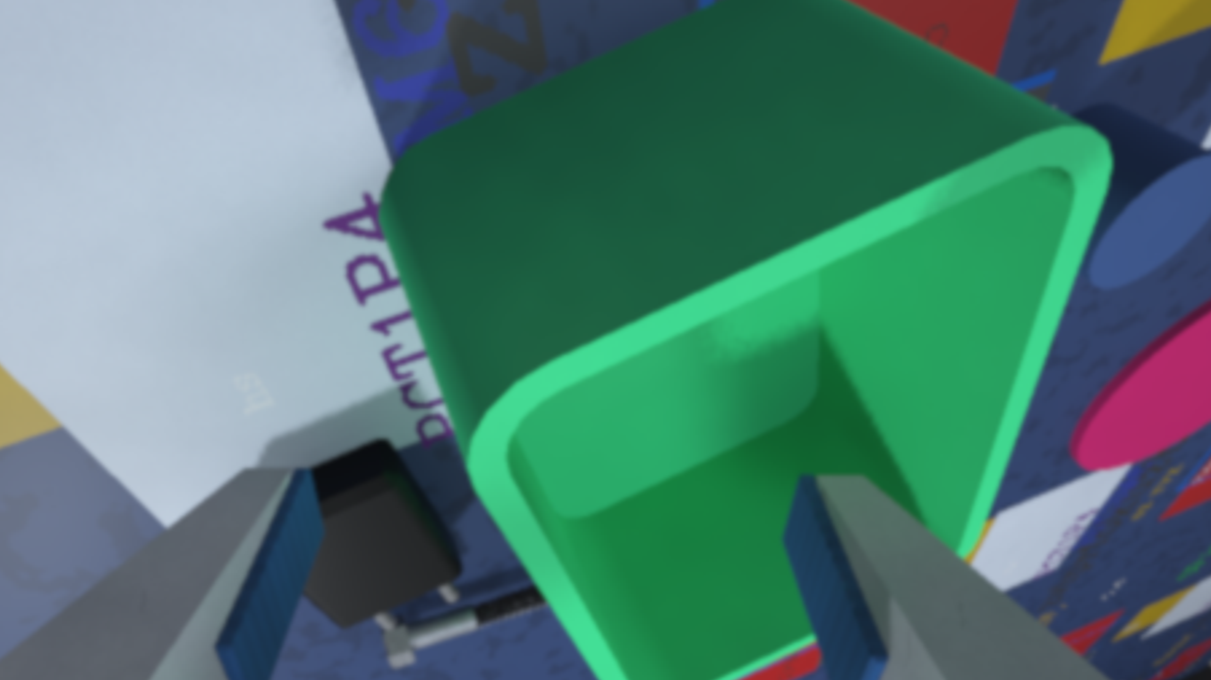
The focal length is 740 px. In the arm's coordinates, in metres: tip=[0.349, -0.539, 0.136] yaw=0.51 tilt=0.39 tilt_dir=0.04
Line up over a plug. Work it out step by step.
Plug: pixel (377, 538)
Going straight down, the gripper lands at: (456, 285)
Offset right in the picture ≈ -0.026 m
Offset up in the picture ≈ -0.054 m
Picture right, in the arm's axes = (cos(yaw), sin(yaw)) = (cos(0.51), sin(0.51)) = (0.873, 0.488)
Picture up, in the arm's axes = (-sin(yaw), cos(yaw)) = (-0.488, 0.873)
Move = offset right × picture right + offset up × picture up = -0.026 × (0.873, 0.488) + (-0.054) × (-0.488, 0.873) = (0.004, -0.060) m
Goal = tip + move = (0.349, -0.539) + (0.004, -0.060) = (0.353, -0.599) m
Distance to move = √(0.004² + (-0.060)²) = 0.060 m
Lined up before the move (within 0.02 m)? 0.060 ≥ 0.02, so no
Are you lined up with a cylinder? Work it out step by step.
Cylinder: pixel (1147, 194)
Going straight down, the gripper lands at: (456, 285)
Offset right in the picture ≈ 0.144 m
Offset up in the picture ≈ 0.007 m
Picture right, in the arm's axes = (cos(yaw), sin(yaw)) = (cos(0.51), sin(0.51)) = (0.873, 0.488)
Picture up, in the arm's axes = (-sin(yaw), cos(yaw)) = (-0.488, 0.873)
Move = offset right × picture right + offset up × picture up = 0.144 × (0.873, 0.488) + 0.007 × (-0.488, 0.873) = (0.122, 0.076) m
Goal = tip + move = (0.349, -0.539) + (0.122, 0.076) = (0.471, -0.463) m
Distance to move = √(0.122² + 0.076²) = 0.144 m
Lined up (within 0.02 m)? 0.144 ≥ 0.02, so no
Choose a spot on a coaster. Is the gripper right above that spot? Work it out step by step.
Coaster: pixel (1166, 388)
Going straight down, the gripper lands at: (456, 285)
Offset right in the picture ≈ 0.271 m
Offset up in the picture ≈ -0.108 m
Picture right, in the arm's axes = (cos(yaw), sin(yaw)) = (cos(0.51), sin(0.51)) = (0.873, 0.488)
Picture up, in the arm's axes = (-sin(yaw), cos(yaw)) = (-0.488, 0.873)
Move = offset right × picture right + offset up × picture up = 0.271 × (0.873, 0.488) + (-0.108) × (-0.488, 0.873) = (0.289, 0.038) m
Goal = tip + move = (0.349, -0.539) + (0.289, 0.038) = (0.638, -0.501) m
Distance to move = √(0.289² + 0.038²) = 0.291 m
Lined up (within 0.02 m)? 0.291 ≥ 0.02, so no
